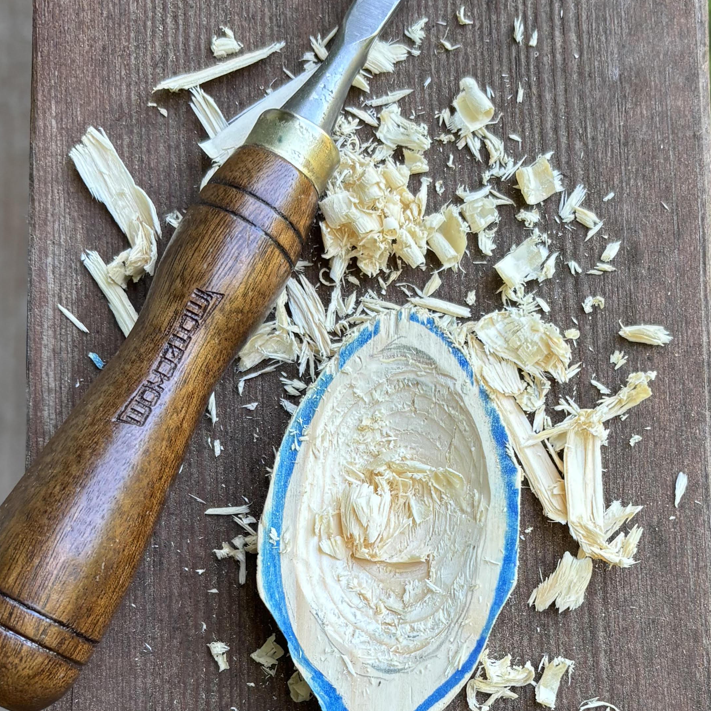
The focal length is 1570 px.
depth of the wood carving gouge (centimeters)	31.4
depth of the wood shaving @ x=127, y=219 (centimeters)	34.6
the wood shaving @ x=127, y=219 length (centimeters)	4.6
